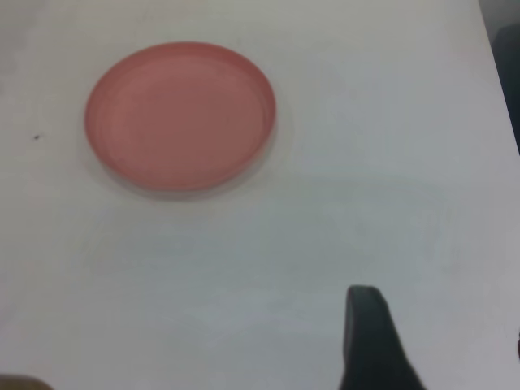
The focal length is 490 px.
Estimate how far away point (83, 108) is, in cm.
56.0
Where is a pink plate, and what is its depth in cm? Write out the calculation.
Location: (179, 117)
Opposite edges: (85, 116), (275, 116)
Size in the image = 275 − 85 = 190 px
True size ≈ 20.5 cm
Distance = focal length × true size / size in the image = 490 × 20.5 / 190 = 52.9 cm
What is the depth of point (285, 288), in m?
0.448
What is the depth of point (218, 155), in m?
0.522
